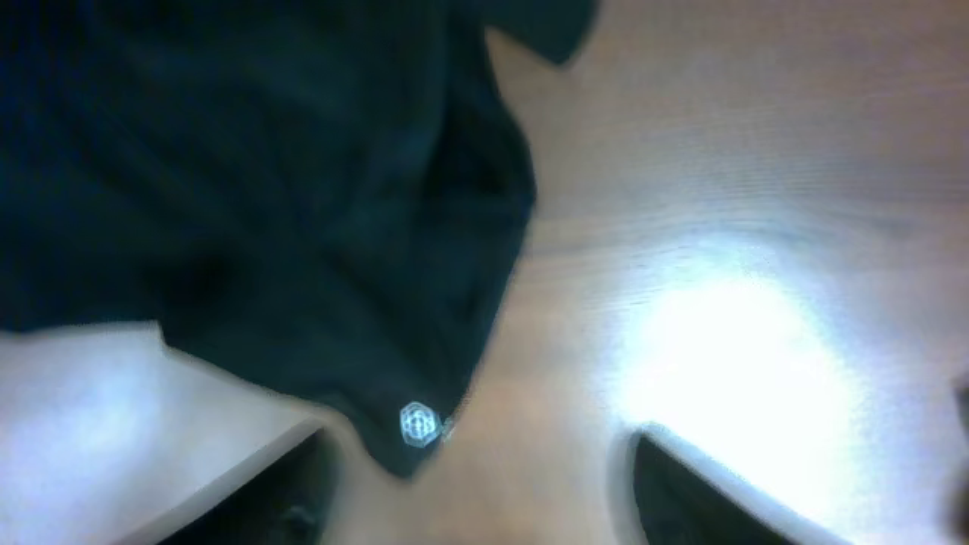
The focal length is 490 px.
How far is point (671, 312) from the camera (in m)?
0.265
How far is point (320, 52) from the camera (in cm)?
21.9
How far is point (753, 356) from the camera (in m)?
0.274
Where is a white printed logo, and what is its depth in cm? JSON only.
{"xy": [418, 418], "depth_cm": 29.0}
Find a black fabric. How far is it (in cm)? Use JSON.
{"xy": [267, 183], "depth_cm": 24.1}
